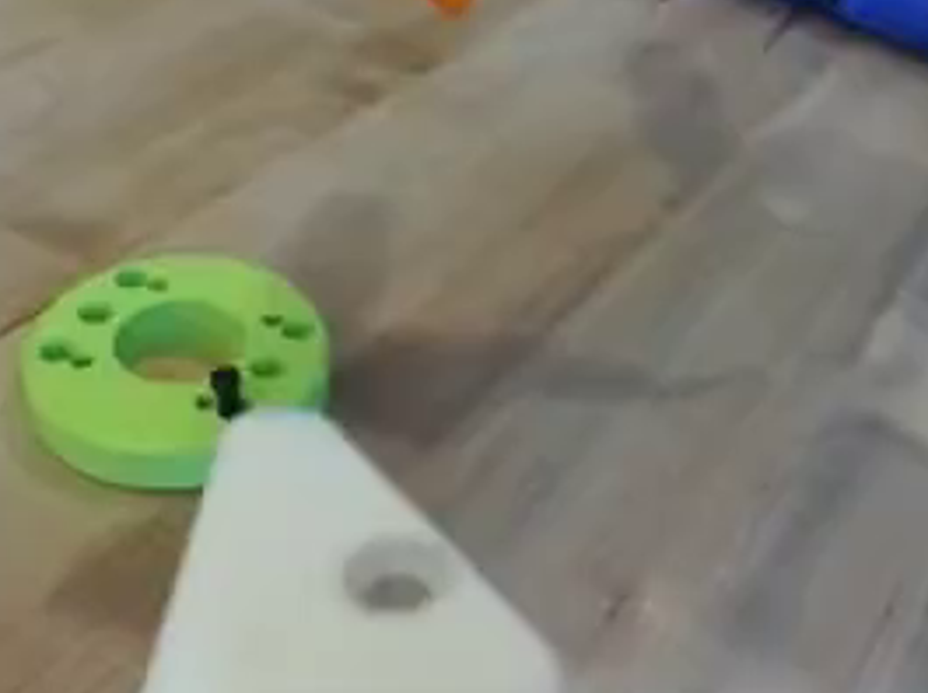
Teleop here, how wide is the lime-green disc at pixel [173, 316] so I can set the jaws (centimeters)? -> I'd estimate 8.6 cm.
